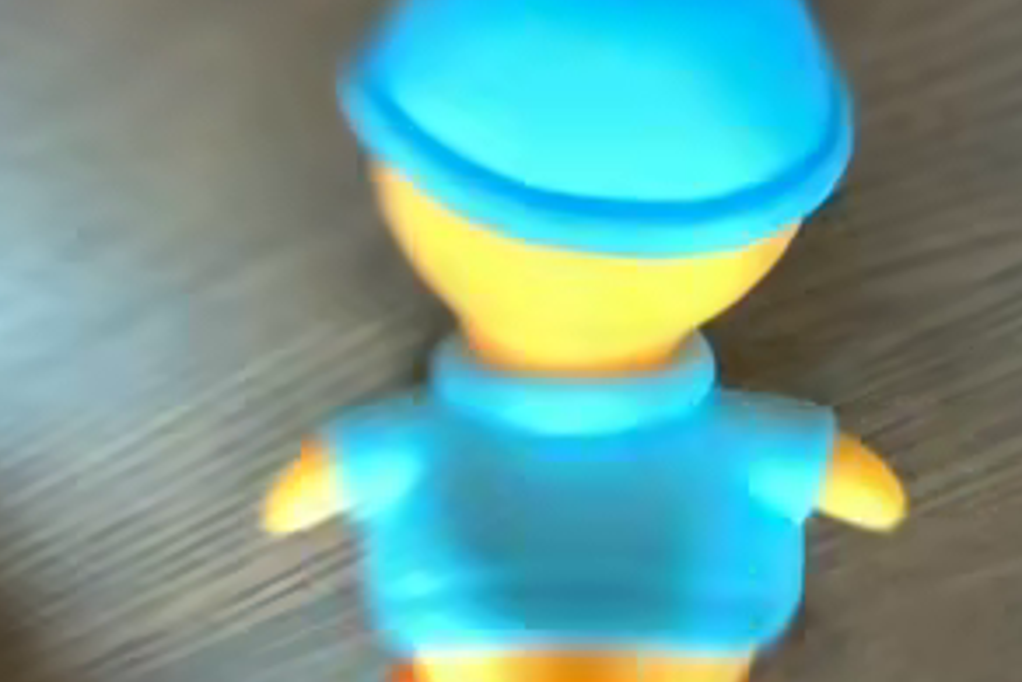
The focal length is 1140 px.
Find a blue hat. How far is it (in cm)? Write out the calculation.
Location: (589, 85)
Edges: (351, 73), (834, 73)
Span in pixels = 834 − 351 = 483 px
Actual span ≈ 5.0 cm
Distance from the camera = focal length × actual span ÷ span in pixels = 1140 × 5.0 ÷ 483 = 11.8 cm
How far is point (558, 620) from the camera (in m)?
0.12
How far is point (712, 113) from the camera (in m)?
0.11
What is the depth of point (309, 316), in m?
0.17
